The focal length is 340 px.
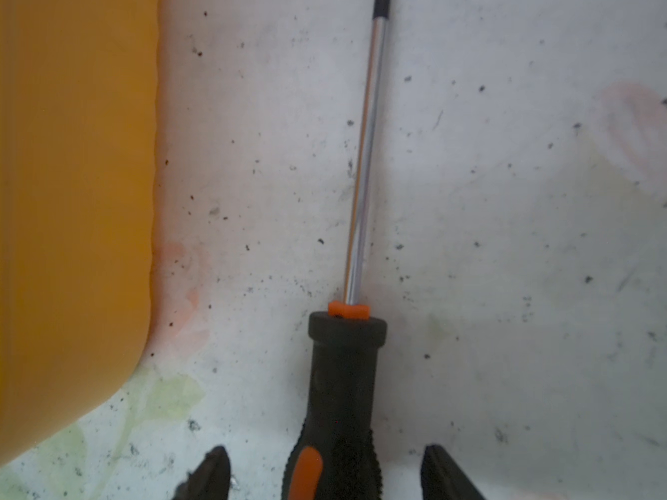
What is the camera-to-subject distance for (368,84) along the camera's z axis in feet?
0.378

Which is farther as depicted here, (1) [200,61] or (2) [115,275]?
(1) [200,61]

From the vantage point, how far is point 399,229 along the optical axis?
0.115m

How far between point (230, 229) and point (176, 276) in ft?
0.092

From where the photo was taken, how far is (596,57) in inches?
4.18

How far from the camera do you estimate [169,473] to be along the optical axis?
12.9cm

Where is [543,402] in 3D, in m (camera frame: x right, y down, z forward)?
(0.067, 0.046, 0.107)

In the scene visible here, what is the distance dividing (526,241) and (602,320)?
3.2 cm

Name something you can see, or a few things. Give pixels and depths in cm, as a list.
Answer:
- bin (11, 190): 6.9 cm
- table (531, 216): 10.9 cm
- screwdriver (341, 372): 9.7 cm

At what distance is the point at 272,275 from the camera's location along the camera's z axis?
0.122 meters

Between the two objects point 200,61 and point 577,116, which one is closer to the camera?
point 577,116

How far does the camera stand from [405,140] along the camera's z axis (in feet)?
0.379

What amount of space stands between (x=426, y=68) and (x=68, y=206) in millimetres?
112

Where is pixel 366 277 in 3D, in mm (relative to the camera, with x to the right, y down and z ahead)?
(11, 9, 116)

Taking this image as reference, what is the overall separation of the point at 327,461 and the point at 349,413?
1.4cm

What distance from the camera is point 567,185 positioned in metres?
0.107

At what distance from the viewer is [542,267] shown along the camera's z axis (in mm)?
108

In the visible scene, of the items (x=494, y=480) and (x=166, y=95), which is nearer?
(x=494, y=480)
